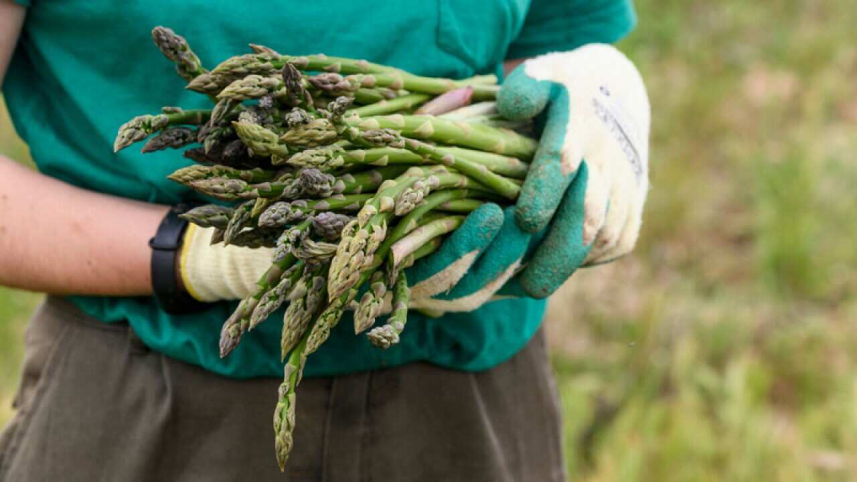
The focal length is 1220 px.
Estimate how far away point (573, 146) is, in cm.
69.1
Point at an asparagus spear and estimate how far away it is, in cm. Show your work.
Pixel: (395, 317)
Opposite edges: (381, 348), (407, 279)
Size in pixels = sqrt((407 - 381)**2 + (348 - 279)**2) = 74 px
Actual size ~ 3.7 cm
Depth = focal length * actual size / size in pixels = 1220 * 3.7 / 74 = 61.0 cm
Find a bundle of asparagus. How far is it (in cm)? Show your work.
Pixel: (330, 185)
Opposite edges: (114, 146), (519, 188)
Size in pixels = sqrt((519 - 114)**2 + (188 - 146)**2) = 407 px
Actual size ~ 21.2 cm
Depth = focal length * actual size / size in pixels = 1220 * 21.2 / 407 = 63.5 cm
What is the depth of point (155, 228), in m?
0.68
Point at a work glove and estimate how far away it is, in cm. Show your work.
Pixel: (554, 186)
Opposite edges: (470, 310), (632, 65)
Size in pixels = sqrt((632 - 470)**2 + (310 - 65)**2) = 294 px
Actual size ~ 16.9 cm
Depth = focal length * actual size / size in pixels = 1220 * 16.9 / 294 = 70.1 cm
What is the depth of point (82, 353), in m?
0.71
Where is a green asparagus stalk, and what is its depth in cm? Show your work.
Pixel: (450, 133)
Opposite edges: (345, 118), (535, 146)
Size in pixels = sqrt((535 - 345)**2 + (146 - 118)**2) = 192 px
Actual size ~ 10.7 cm
Depth = focal length * actual size / size in pixels = 1220 * 10.7 / 192 = 68.0 cm
